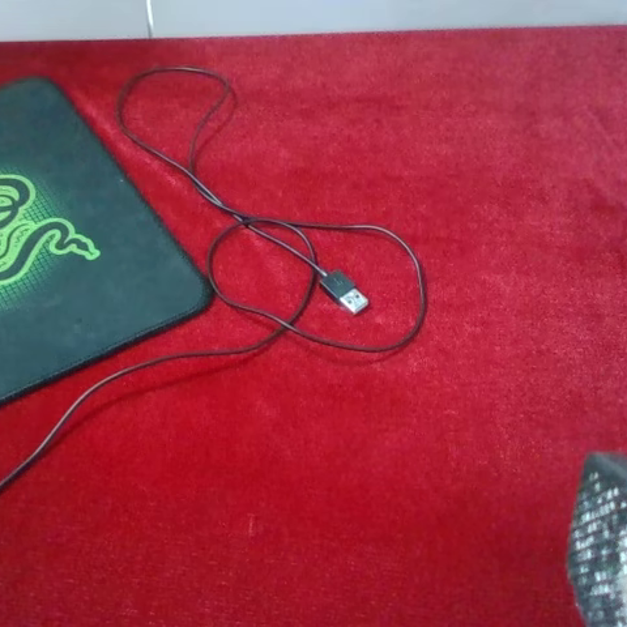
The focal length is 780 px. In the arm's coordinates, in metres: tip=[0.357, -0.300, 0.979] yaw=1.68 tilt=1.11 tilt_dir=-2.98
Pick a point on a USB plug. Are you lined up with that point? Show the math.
USB plug: pixel (338, 286)
Where the gripper would land, going straight down: below the image
Offset right in the image ≈ 0.032 m
Offset up in the image ≈ 0.261 m
Image right, in the arm's axes = (cos(yaw), sin(yaw)) = (cos(1.68), sin(1.68)) = (-0.109, 0.994)
Image up, in the arm's axes = (-sin(yaw), cos(yaw)) = (-0.994, -0.109)
Move = offset right × image right + offset up × image up = 0.032 × (-0.109, 0.994) + 0.261 × (-0.994, -0.109) = (-0.263, 0.003) m
Goal = tip + move = (0.357, -0.300) + (-0.263, 0.003) = (0.094, -0.297) m
Length of the move = √((-0.263)² + 0.003²) = 0.263 m
Lined up (within 0.02 m)? 0.263 ≥ 0.02, so no
